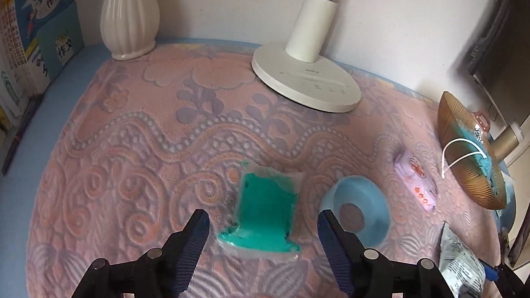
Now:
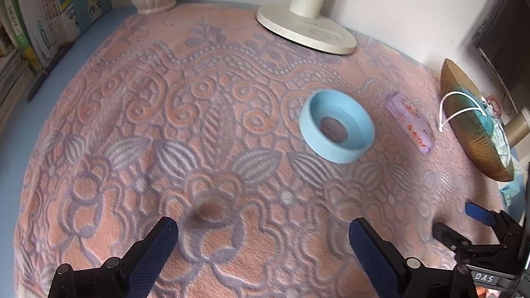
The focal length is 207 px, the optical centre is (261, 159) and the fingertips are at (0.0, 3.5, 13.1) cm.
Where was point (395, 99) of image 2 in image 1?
[403, 161]
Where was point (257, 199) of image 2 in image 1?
out of view
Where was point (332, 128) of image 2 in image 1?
[350, 215]
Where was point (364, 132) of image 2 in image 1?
[380, 216]
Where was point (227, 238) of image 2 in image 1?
out of view
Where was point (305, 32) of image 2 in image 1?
[310, 89]
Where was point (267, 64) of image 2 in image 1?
[276, 144]
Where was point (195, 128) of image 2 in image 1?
[214, 249]
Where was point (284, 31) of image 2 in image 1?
[288, 90]
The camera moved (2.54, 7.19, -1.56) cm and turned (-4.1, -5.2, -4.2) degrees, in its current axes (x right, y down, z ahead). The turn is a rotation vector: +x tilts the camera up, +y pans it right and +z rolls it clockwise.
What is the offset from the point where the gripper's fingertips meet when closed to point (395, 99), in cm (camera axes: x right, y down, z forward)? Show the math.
Match in image 1: (403, 161)
Lens distortion: too large to triangulate
Depth: about 19.9 cm
Right of the camera: about 15.9 cm
Down from the camera: about -7.1 cm
From the fingertips = (right, down, depth) - fingertips = (15.9, -7.1, 19.9) - (0.0, 3.5, 13.1) = (15.9, -10.6, 6.8) cm
Is that point where the fingertips would close? no
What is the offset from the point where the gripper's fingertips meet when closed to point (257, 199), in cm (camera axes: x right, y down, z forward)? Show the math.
Match in image 1: out of view, so can't triangulate
Depth: about 13.3 cm
Right of the camera = (x - centre x) * depth / focal length = (257 - 261) * 13.3 / 207 = -0.3 cm
Down from the camera = (y - centre y) * depth / focal length = (199 - 159) * 13.3 / 207 = 2.6 cm
From the fingertips = (right, down, depth) - fingertips = (-0.3, 2.6, 13.3) - (0.0, 3.5, 13.1) = (-0.3, -0.9, 0.2) cm
Is that point where the fingertips would close? yes
